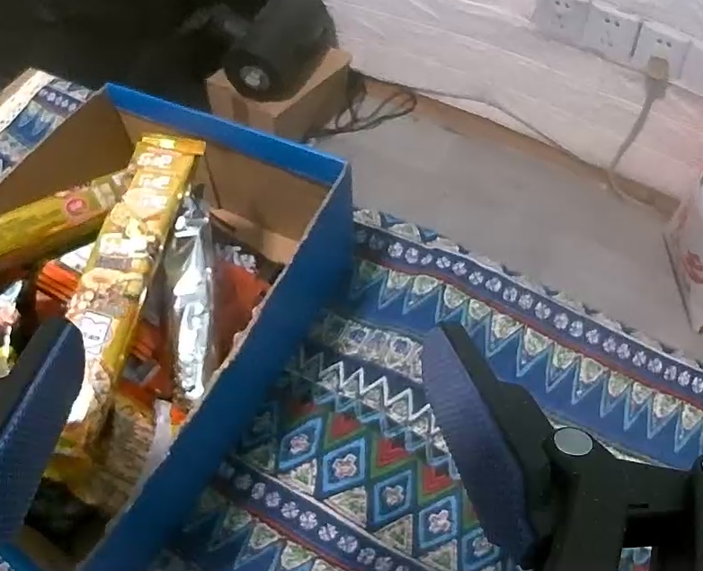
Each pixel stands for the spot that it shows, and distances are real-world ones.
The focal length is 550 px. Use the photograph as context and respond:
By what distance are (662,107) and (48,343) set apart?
3.040 feet

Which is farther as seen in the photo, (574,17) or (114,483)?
(574,17)

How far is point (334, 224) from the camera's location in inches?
14.00

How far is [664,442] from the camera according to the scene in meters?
0.352

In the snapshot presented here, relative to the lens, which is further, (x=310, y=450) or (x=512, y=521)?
(x=310, y=450)

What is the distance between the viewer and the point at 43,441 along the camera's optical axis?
0.087m

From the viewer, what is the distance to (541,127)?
939 millimetres

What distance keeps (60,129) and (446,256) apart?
0.313m

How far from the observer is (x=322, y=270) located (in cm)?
36.6

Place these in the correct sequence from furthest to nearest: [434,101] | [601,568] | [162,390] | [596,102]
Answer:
[434,101]
[596,102]
[162,390]
[601,568]

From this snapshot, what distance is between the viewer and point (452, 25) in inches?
34.14

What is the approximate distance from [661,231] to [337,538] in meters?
0.840

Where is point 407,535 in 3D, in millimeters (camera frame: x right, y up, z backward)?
(40, -158, -325)

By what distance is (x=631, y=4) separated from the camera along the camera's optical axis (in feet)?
2.196

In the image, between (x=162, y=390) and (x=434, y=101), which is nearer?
(x=162, y=390)

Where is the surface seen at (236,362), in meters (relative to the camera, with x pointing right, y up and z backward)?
(-0.058, -0.041, -0.282)

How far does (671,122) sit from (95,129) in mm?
845

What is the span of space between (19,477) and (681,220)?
35.03 inches

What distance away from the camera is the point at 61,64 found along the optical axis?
678 mm

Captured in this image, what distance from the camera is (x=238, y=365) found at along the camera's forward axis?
11.23 inches

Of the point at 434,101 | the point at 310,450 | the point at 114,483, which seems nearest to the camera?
the point at 114,483

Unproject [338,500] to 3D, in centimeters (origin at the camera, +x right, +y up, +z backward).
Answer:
(-0.4, -13.3, -32.5)

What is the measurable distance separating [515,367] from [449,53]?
2.327 ft
